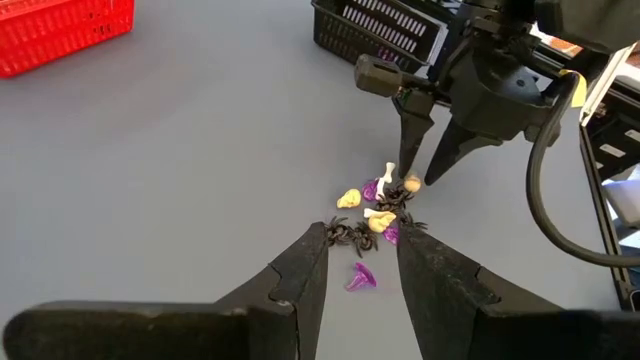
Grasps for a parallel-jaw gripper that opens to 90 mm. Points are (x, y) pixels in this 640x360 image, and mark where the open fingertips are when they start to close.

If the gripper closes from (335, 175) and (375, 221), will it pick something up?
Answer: No

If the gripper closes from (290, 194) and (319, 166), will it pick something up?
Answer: No

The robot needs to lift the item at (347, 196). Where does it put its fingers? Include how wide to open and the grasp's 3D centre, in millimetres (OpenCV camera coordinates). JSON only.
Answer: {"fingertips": [[348, 184], [350, 220]], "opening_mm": 37, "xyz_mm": [24, 17, 297]}

